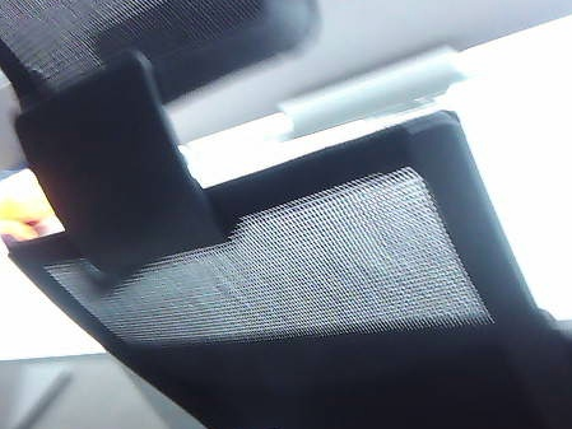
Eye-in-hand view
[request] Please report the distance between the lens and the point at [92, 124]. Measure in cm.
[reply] 38.5 centimetres
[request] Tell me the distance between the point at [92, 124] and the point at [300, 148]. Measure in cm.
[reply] 76.8 centimetres
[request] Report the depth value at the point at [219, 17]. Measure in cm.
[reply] 36.5 centimetres
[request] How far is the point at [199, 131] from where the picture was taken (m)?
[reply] 1.403 metres
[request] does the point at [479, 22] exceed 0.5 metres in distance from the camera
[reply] Yes
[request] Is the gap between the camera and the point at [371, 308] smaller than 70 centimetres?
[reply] Yes
